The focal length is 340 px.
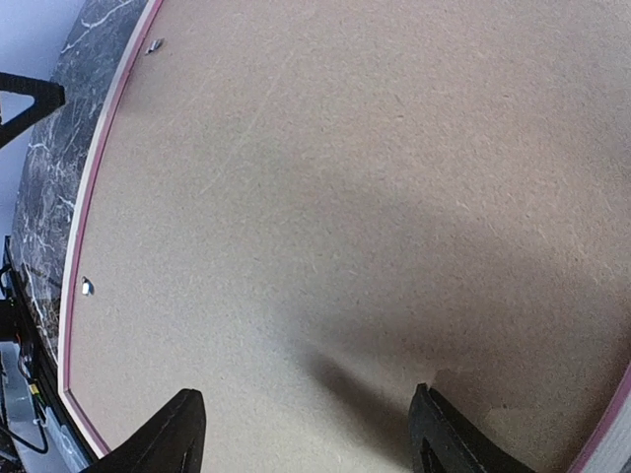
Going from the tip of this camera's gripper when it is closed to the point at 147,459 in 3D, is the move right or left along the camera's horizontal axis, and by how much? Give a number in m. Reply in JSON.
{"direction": "left", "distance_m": 0.036}

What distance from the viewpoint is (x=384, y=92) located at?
0.112 m

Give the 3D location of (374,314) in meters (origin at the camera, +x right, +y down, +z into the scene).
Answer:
(0.022, 0.026, 0.108)

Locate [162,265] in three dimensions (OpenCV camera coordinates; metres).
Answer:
(-0.075, 0.015, 0.165)

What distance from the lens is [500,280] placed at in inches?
3.50

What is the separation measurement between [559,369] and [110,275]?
23.6 cm

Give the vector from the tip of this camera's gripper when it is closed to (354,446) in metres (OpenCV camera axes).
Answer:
(0.017, 0.025, 0.013)

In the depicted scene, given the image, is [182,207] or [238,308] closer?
[238,308]

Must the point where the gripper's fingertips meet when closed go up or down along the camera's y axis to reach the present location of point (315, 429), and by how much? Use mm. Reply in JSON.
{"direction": "down", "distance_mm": 22}

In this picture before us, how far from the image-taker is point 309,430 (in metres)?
0.117

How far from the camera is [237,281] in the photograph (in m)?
0.139

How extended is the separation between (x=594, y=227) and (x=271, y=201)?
0.380 feet

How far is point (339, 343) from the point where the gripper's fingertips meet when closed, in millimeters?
27

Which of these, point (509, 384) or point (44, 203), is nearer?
point (509, 384)

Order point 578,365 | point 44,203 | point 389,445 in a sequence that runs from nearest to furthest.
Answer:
1. point 578,365
2. point 389,445
3. point 44,203

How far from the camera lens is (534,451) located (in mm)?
75

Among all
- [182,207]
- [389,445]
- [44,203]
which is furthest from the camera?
[44,203]

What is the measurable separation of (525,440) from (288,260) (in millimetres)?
106

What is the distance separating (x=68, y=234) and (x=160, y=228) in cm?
18.2

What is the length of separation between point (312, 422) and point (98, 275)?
0.588 ft

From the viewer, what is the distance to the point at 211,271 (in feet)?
0.480

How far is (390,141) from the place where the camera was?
0.363 feet

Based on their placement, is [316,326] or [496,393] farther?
[316,326]

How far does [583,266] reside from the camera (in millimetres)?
76

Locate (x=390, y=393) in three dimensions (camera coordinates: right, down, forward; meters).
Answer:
(0.028, 0.052, 0.103)

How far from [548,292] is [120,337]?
22.2 cm

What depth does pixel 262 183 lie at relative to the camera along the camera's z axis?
13.7 centimetres
